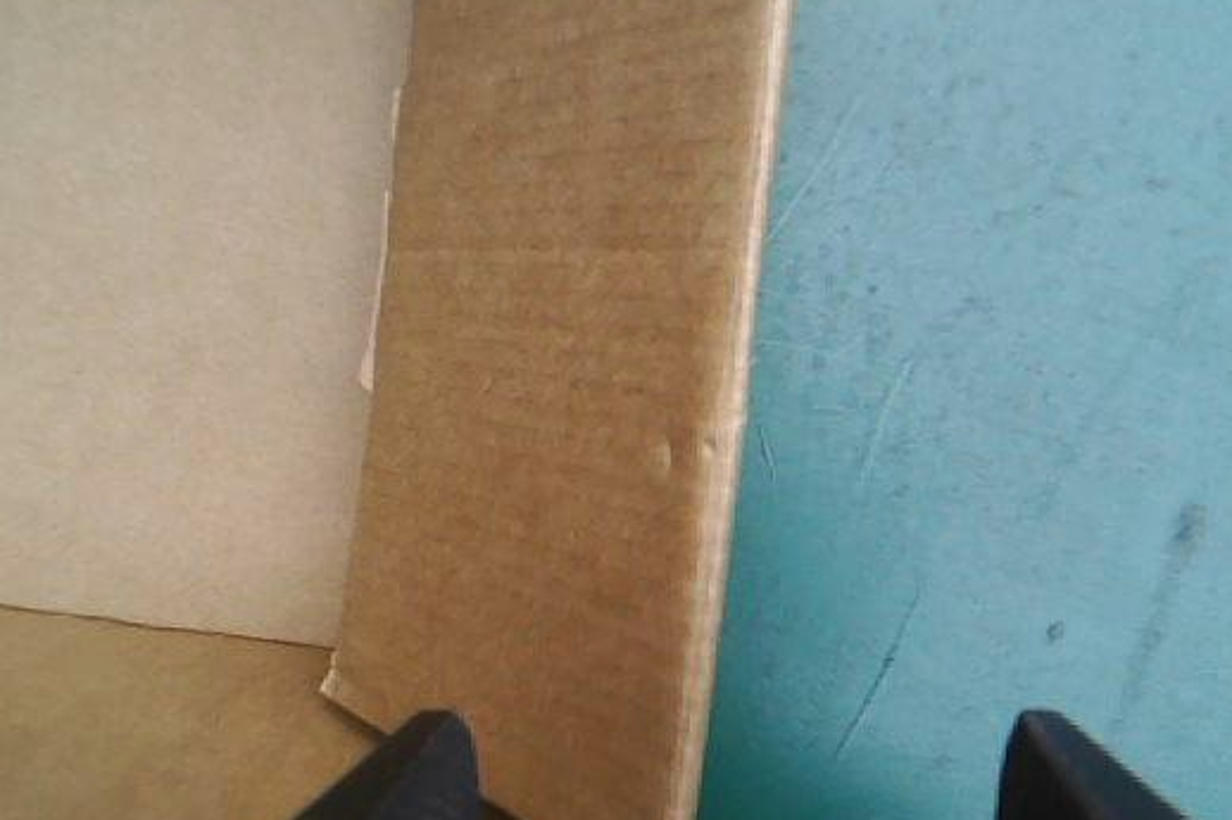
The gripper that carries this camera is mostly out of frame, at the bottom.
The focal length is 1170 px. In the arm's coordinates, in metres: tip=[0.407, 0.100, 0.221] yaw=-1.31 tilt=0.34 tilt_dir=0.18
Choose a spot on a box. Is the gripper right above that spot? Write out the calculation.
Box: pixel (212, 531)
Going straight down, the gripper lands at: (724, 739)
Error right in the image ≈ -0.107 m
Error up in the image ≈ 0.017 m
Image right, in the arm's axes = (cos(yaw), sin(yaw)) = (cos(-1.31), sin(-1.31)) = (0.258, -0.966)
Image up, in the arm's axes = (-sin(yaw), cos(yaw)) = (0.966, 0.258)
Move = error right × image right + error up × image up = -0.107 × (0.258, -0.966) + 0.017 × (0.966, 0.258) = (-0.011, 0.108) m
Target = tip + move = (0.407, 0.100) + (-0.011, 0.108) = (0.396, 0.208) m
Distance to move = √((-0.011)² + 0.108²) = 0.109 m
Lined up (within 0.02 m)? 0.109 ≥ 0.02, so no
